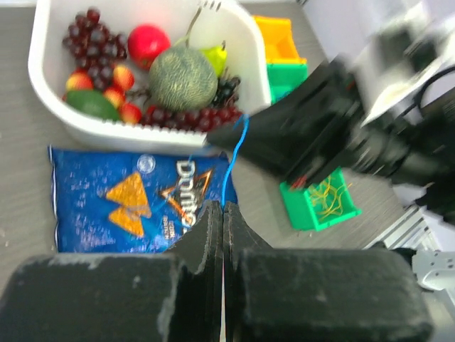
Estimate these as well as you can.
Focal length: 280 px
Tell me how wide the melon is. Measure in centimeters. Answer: 11.5 cm
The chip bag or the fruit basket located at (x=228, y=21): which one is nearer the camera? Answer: The chip bag
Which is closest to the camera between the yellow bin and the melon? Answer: The melon
